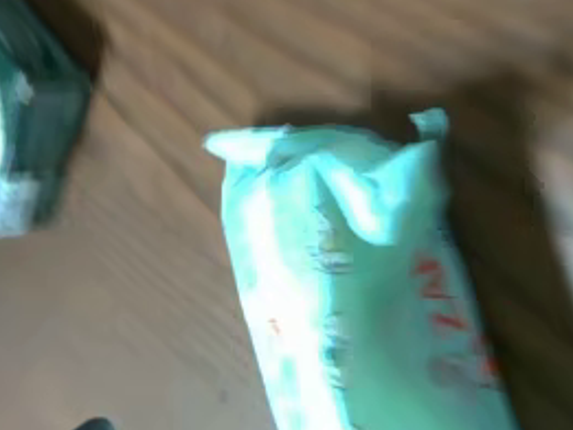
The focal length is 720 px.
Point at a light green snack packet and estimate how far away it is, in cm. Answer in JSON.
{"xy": [394, 415], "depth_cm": 13.0}
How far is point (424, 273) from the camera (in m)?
0.144
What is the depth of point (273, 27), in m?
0.177
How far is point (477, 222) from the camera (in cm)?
14.9
